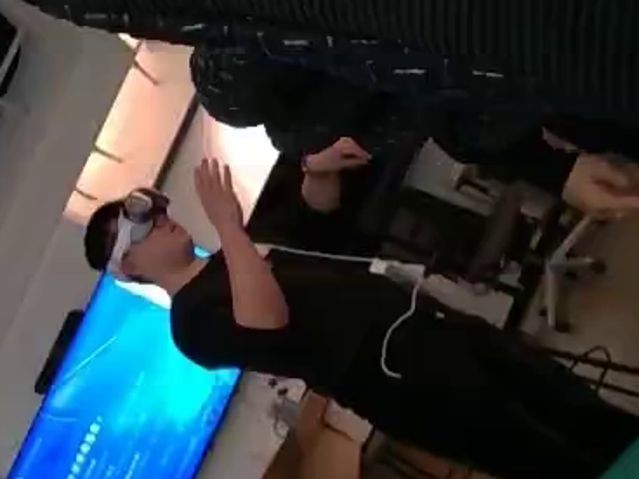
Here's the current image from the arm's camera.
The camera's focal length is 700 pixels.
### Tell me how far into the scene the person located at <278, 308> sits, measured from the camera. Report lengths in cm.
about 122 cm

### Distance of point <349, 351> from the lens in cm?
about 124 cm

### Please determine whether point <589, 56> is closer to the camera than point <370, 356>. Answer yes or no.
yes

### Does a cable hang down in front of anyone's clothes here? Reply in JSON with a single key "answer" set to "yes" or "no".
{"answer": "yes"}

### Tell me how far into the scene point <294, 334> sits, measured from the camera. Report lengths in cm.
about 125 cm

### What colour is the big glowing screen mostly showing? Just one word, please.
Blue

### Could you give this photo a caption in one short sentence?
Someone wearing a headset raises their hands in a cluttered room.

